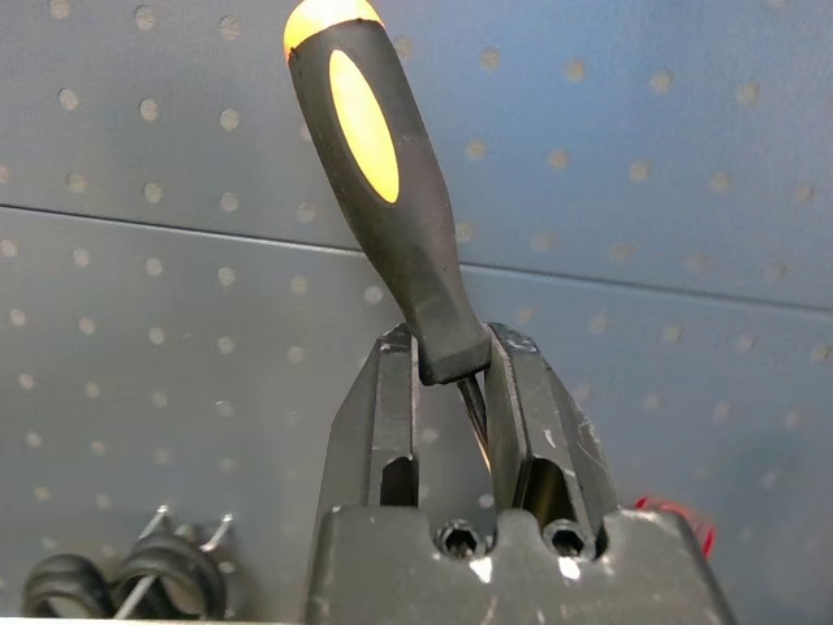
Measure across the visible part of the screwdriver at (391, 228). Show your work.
Actual size ≈ 2.1 cm
Edge pixels: (360, 241), (449, 207)
Size in pixels = √((449 - 360)² + (241 - 207)²) = 95 px
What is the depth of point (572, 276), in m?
0.16
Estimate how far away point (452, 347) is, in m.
0.11
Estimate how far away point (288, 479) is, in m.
0.19
